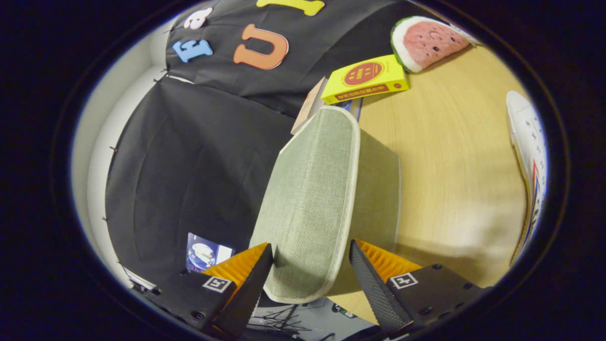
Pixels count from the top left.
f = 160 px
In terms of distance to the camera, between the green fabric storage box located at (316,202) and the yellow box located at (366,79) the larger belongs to the yellow box.
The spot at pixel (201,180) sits 34.1 inches from the camera.
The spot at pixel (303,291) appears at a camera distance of 3.9 inches.
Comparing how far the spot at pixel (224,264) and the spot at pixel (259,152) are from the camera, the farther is the spot at pixel (259,152).
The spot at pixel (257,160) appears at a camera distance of 37.8 inches.
